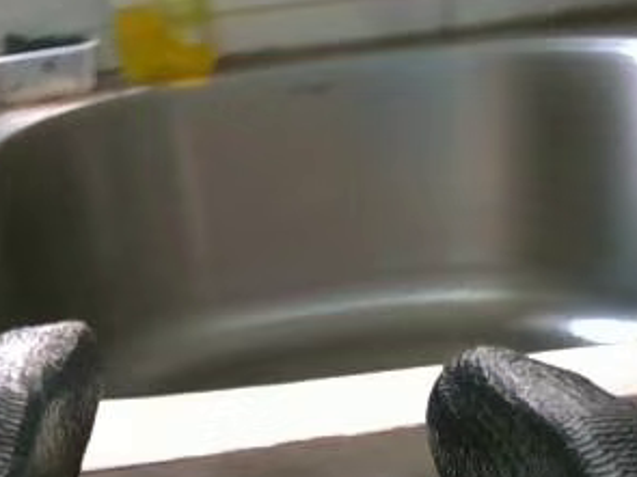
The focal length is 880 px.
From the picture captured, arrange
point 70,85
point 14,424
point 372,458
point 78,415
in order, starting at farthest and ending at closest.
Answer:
point 70,85
point 372,458
point 78,415
point 14,424

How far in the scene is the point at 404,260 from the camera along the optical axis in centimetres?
68.1

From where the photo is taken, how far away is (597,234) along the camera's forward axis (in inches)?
25.09

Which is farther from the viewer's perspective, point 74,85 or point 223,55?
point 223,55

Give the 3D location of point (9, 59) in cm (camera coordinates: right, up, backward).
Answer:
(-20.1, 11.7, -57.0)

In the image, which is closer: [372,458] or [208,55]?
[372,458]

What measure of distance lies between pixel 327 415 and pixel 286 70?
0.472 metres

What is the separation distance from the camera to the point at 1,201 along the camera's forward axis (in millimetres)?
474

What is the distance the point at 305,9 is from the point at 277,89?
3.22 inches

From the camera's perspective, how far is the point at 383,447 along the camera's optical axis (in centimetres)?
17.8

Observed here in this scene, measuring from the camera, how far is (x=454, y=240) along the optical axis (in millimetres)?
678

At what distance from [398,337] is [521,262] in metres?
0.105

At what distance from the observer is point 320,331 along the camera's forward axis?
661mm

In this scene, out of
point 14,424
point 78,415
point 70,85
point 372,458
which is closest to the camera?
point 14,424

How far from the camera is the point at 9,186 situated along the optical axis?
0.491m

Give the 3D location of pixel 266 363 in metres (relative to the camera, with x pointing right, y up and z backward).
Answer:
(-0.037, -0.089, -0.636)

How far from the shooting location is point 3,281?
44.8 cm

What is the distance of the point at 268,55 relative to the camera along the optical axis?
66.9 centimetres

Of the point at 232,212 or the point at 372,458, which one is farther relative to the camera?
the point at 232,212

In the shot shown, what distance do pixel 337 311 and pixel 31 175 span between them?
255mm

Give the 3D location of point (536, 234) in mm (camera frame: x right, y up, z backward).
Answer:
(153, 2, -663)

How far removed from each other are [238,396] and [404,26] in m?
0.535

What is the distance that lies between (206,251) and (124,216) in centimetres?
7.3
